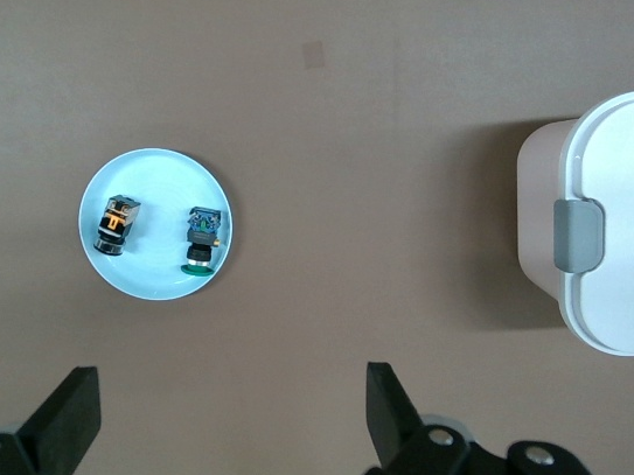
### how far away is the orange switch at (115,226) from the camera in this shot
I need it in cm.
Approximately 52.1 centimeters.

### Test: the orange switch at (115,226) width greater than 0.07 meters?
no

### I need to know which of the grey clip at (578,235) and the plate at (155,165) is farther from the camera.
The plate, I'd say.

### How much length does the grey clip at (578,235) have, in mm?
Probably 64 millimeters.

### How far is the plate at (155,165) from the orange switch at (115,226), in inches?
It's about 3.4 inches.

